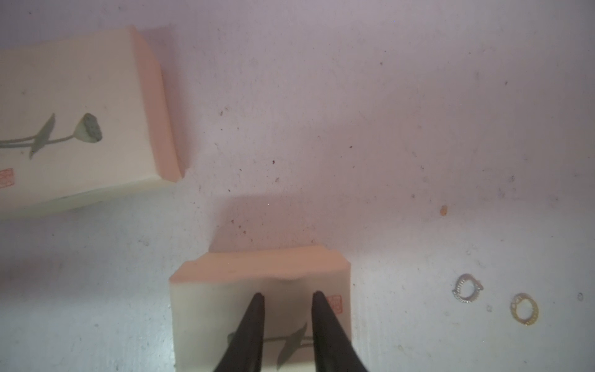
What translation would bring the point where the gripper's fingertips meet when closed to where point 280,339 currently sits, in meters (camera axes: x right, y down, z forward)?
(-0.005, 0.020, 0.008)

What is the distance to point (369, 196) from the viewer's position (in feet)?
0.53

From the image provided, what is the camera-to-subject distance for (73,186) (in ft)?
0.37

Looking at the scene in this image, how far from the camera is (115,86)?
0.12 meters

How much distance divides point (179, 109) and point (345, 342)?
0.544 ft

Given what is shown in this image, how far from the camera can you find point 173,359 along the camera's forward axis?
142 mm

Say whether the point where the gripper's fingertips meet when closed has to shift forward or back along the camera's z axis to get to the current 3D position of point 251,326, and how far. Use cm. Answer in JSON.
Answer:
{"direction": "back", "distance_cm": 2.3}

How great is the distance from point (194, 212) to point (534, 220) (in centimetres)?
27.1

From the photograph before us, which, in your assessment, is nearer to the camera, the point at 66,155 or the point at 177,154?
the point at 66,155

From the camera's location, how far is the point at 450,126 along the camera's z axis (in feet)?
0.56

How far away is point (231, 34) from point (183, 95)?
58mm

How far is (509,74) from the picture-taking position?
7.12 inches

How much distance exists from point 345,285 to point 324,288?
11 mm

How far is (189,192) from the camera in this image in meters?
0.15

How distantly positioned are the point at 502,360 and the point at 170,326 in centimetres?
24.9

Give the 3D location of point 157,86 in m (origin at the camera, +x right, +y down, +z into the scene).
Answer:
(-0.090, -0.064, 0.143)

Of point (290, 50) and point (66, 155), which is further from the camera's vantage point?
point (290, 50)

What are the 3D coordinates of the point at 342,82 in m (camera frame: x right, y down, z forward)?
(0.043, -0.077, 0.168)

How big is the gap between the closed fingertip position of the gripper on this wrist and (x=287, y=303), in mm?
9

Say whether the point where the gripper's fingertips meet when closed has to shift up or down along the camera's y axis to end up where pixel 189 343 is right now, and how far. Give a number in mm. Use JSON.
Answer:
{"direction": "down", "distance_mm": 22}

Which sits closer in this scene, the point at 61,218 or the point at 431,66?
the point at 61,218

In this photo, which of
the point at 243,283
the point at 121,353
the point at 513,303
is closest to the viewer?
the point at 243,283

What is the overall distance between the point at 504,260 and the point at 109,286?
29.5 cm

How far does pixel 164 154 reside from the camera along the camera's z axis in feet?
0.42

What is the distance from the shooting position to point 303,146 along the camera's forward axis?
16.0 centimetres

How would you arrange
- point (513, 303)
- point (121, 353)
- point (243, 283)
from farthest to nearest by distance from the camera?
point (513, 303), point (121, 353), point (243, 283)

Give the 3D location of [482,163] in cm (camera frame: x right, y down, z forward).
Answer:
(16.0, -1.7, 17.2)
